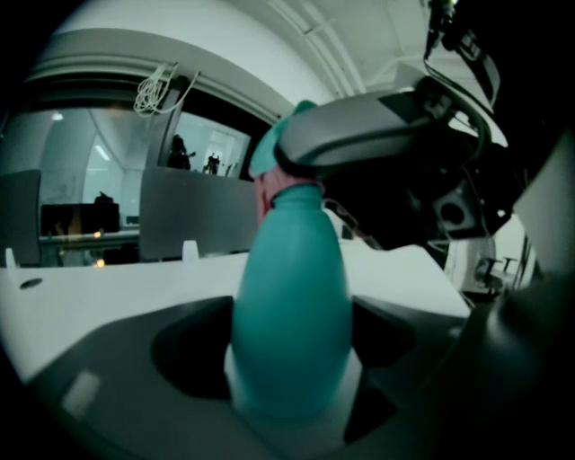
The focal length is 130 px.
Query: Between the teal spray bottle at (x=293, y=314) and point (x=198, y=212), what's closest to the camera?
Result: teal spray bottle at (x=293, y=314)
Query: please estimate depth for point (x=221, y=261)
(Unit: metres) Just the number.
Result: 0.347
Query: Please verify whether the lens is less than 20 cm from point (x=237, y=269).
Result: no
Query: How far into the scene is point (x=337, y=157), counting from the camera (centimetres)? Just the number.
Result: 4.8
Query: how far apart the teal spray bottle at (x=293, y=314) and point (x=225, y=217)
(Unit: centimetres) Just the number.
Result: 39.5
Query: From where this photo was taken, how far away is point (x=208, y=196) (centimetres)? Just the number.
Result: 34.7
